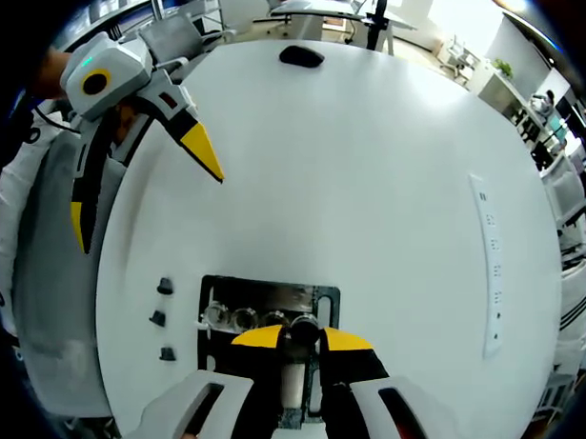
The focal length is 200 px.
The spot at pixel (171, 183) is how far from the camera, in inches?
Roughly 9 in
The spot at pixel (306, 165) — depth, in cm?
Roughly 24 cm
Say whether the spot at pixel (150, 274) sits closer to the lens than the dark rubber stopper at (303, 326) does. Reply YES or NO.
NO
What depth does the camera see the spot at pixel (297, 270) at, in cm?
Roughly 20 cm
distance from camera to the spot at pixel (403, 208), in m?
Roughly 0.22 m
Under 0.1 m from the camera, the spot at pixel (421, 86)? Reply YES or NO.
NO
